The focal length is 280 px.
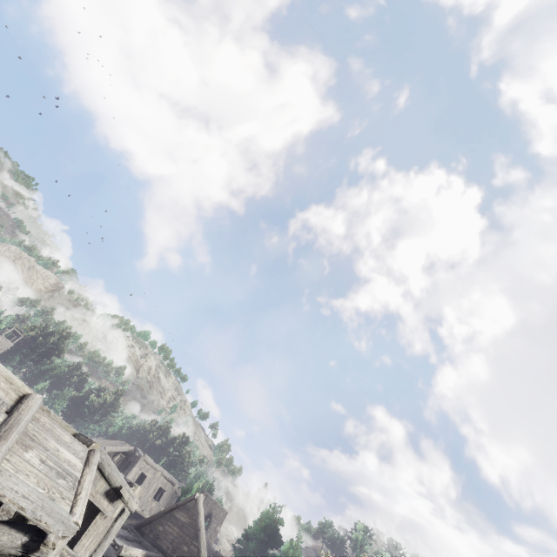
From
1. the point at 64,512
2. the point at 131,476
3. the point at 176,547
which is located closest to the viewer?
the point at 64,512

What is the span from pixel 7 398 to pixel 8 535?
3.20m

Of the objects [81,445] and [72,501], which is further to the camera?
[81,445]

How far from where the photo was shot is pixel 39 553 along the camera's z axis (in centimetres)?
588

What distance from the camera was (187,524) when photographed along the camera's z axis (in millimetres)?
15984

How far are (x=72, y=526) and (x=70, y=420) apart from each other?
67.3 metres

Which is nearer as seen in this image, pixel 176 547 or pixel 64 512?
pixel 64 512

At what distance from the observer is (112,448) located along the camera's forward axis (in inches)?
990

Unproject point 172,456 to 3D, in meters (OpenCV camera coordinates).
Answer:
(-27.38, 46.09, 72.12)

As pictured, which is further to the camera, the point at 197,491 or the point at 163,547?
the point at 197,491

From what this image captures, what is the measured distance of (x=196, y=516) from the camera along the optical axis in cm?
1606

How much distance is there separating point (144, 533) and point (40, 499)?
622 inches

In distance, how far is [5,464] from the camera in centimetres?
611

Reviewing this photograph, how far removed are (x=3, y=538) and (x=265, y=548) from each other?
41.1m

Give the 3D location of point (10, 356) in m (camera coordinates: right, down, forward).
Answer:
(-66.94, 19.42, 69.44)

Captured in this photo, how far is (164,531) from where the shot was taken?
1647 cm

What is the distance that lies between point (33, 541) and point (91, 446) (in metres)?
3.06

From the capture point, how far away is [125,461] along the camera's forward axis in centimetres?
2555

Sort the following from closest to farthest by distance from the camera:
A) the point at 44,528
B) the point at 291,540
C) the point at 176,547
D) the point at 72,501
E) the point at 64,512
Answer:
the point at 44,528 → the point at 64,512 → the point at 72,501 → the point at 176,547 → the point at 291,540

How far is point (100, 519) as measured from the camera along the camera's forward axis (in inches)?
336

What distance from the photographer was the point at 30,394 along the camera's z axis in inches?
310

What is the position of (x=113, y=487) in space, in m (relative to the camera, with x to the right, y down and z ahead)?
(-5.30, 6.73, 8.95)

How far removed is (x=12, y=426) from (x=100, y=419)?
2552 inches
